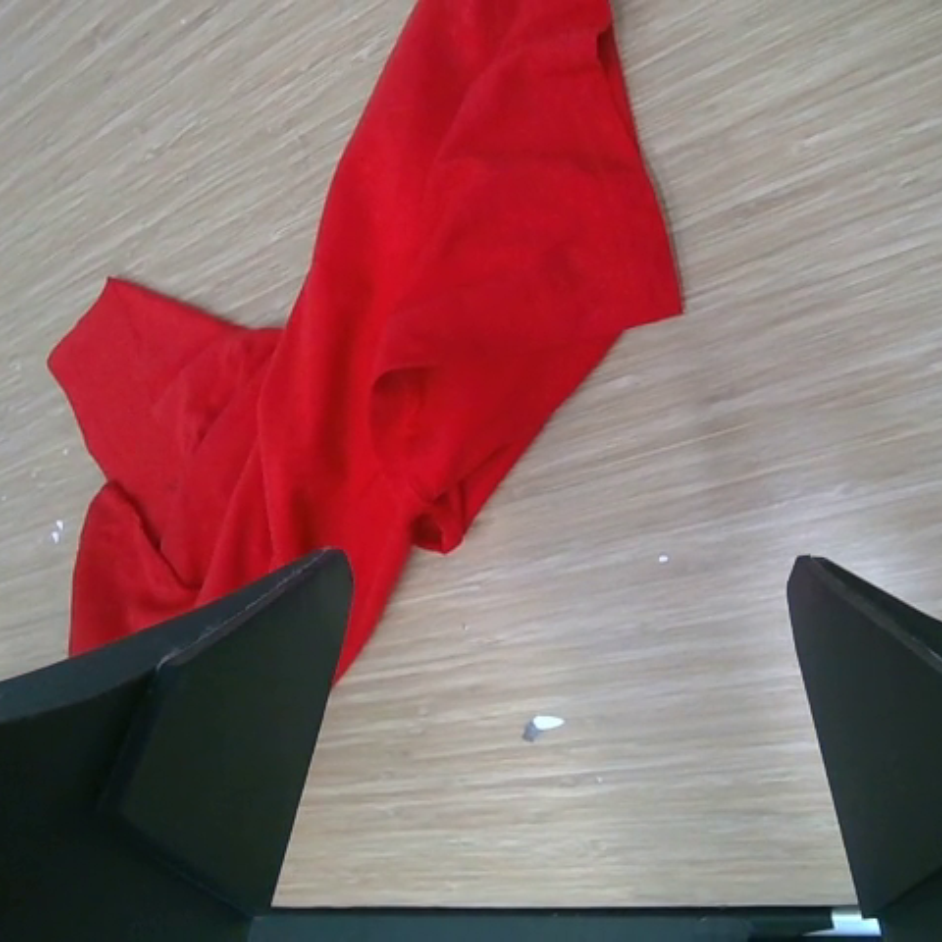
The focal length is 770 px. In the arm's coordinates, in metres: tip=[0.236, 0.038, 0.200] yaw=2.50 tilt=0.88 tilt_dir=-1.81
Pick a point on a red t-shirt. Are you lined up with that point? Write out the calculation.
Red t-shirt: pixel (489, 250)
Spot straight below the gripper: (767, 479)
Offset right in the image ≈ -0.112 m
Offset up in the image ≈ 0.096 m
Image right, in the arm's axes = (cos(yaw), sin(yaw)) = (cos(2.50), sin(2.50)) = (-0.801, 0.598)
Image up, in the arm's axes = (-sin(yaw), cos(yaw)) = (-0.598, -0.801)
Move = offset right × image right + offset up × image up = -0.112 × (-0.801, 0.598) + 0.096 × (-0.598, -0.801) = (0.032, -0.144) m
Goal = tip + move = (0.236, 0.038) + (0.032, -0.144) = (0.268, -0.106) m
Distance to move = √(0.032² + (-0.144)²) = 0.148 m
Lined up (within 0.02 m)? 0.148 ≥ 0.02, so no
